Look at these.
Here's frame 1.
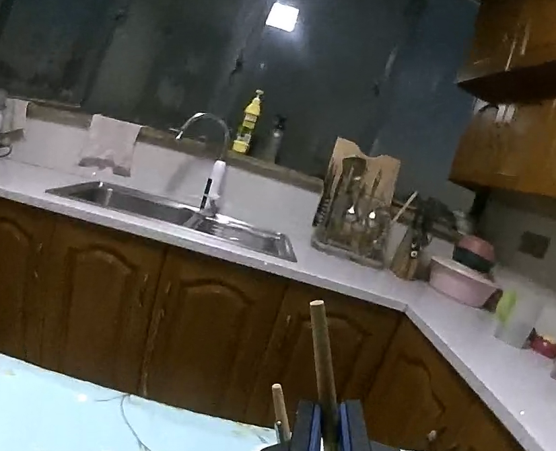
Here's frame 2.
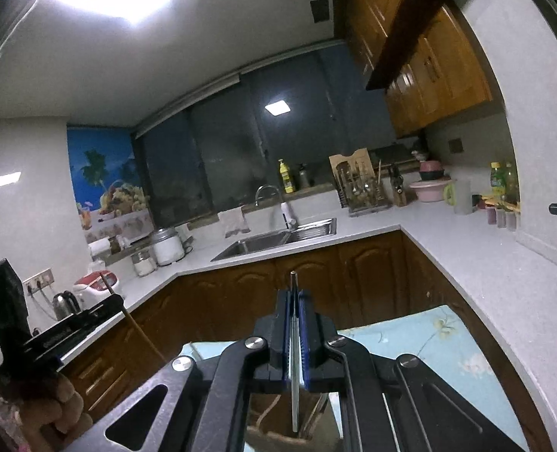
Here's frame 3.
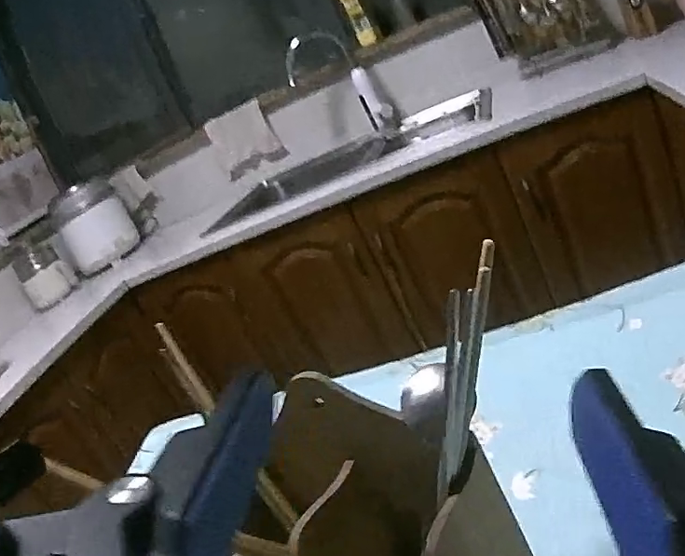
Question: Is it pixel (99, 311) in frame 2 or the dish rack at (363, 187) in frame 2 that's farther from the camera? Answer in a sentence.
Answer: The more distant is the dish rack at (363, 187) in frame 2.

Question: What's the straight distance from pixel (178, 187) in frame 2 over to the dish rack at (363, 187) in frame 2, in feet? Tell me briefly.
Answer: Looks like 5.6 ft.

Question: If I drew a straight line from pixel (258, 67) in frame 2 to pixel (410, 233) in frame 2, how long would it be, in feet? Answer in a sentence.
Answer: I get 5.9 ft.

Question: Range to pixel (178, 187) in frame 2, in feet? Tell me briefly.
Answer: Around 7.1 ft.

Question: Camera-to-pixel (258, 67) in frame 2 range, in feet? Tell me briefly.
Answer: Estimated at 5.7 ft.

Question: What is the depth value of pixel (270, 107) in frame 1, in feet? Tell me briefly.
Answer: Around 5.8 ft.

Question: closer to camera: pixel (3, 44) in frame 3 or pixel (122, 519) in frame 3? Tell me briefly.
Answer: Pixel (122, 519) in frame 3, it seems.

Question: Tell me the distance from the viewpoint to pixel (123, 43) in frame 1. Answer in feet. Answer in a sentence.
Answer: That's 5.6 ft.

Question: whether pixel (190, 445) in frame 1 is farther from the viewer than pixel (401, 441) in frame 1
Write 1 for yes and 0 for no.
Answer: 0

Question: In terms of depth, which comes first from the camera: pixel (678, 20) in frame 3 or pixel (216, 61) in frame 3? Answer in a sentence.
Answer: Pixel (678, 20) in frame 3 is in front.

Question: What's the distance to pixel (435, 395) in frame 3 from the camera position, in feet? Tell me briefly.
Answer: Close to 0.8 ft.

